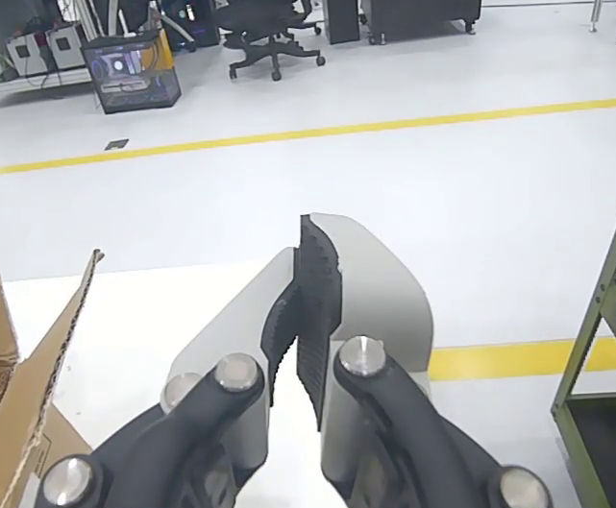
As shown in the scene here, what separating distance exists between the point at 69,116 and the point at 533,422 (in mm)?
2978

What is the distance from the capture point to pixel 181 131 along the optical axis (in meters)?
2.466

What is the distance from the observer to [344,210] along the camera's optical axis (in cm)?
174.4

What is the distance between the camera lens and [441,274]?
1430 mm

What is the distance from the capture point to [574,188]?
65.67 inches

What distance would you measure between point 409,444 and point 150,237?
1786 millimetres

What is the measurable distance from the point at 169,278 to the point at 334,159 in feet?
5.104

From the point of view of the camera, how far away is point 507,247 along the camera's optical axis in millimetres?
1479

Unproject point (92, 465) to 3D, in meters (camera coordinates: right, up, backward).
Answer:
(-0.035, -0.034, -0.073)

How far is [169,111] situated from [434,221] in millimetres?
1811

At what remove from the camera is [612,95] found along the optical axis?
2162 mm

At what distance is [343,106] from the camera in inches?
96.59

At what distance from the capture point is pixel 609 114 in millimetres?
2042

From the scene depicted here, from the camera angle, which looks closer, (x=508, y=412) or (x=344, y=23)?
(x=508, y=412)

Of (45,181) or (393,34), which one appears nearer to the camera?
(45,181)

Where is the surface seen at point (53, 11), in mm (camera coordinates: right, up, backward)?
(-1854, 1753, -3247)

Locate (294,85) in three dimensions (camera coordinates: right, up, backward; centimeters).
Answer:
(-10.0, 101.0, -277.9)

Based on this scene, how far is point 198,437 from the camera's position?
78 millimetres

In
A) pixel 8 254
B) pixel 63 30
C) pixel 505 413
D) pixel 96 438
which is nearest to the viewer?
pixel 96 438

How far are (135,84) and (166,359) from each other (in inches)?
105.94

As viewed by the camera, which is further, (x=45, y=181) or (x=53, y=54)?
(x=53, y=54)

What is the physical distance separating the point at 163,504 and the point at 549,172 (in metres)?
1.973

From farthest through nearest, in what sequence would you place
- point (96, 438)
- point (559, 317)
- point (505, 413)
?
point (559, 317)
point (505, 413)
point (96, 438)
